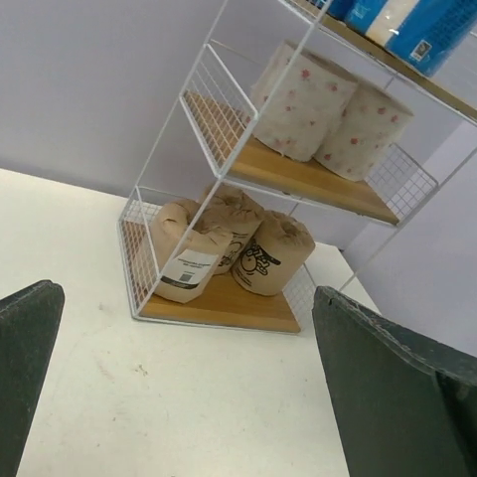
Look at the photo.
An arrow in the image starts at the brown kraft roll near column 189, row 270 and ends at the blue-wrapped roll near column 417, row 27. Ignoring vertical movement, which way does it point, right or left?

right

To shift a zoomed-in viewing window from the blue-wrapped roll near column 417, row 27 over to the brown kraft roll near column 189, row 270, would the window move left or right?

left

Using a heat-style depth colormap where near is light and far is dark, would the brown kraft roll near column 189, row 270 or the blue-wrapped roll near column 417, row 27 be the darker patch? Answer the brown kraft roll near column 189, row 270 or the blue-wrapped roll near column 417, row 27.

the brown kraft roll

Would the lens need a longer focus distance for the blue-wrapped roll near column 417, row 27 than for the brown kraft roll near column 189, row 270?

no

